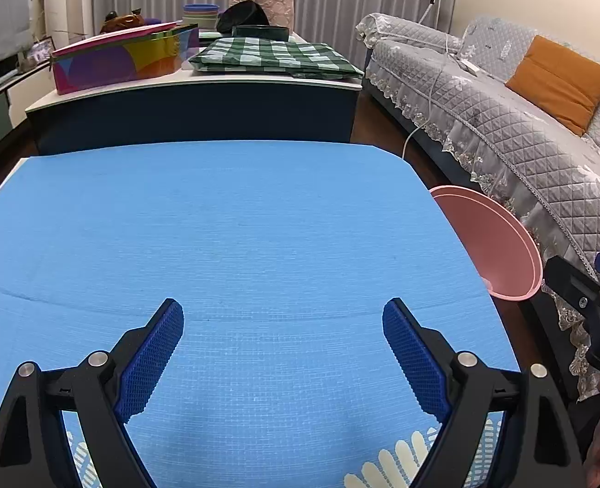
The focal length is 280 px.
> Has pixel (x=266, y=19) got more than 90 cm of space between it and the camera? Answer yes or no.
No.
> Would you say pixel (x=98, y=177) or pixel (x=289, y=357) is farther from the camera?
Pixel (x=98, y=177).
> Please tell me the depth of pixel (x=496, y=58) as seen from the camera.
Approx. 108.5 cm.
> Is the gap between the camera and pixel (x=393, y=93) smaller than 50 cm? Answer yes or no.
No.
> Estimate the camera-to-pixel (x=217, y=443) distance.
Approx. 14.7 cm.
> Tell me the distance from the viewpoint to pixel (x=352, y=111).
Approx. 39.4 cm.
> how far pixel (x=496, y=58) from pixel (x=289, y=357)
Approx. 186.3 cm.
